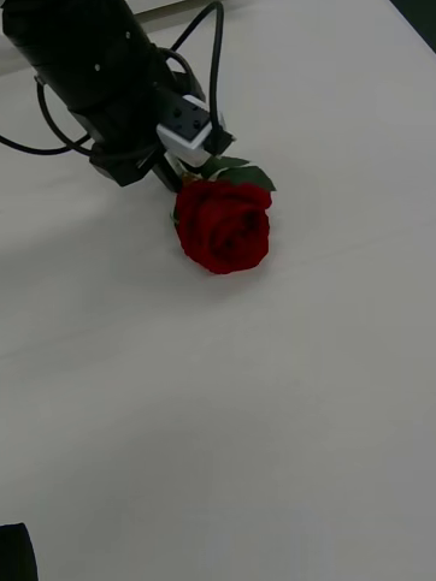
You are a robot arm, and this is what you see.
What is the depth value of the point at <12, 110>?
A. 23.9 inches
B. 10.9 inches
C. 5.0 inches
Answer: A
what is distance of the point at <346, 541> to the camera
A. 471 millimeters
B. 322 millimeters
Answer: B
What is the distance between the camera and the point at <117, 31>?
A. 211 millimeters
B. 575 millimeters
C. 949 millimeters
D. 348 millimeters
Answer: D
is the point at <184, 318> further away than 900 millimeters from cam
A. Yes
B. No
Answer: B
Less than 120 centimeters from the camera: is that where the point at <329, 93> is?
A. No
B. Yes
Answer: B
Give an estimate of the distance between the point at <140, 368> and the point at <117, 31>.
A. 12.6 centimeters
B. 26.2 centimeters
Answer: B
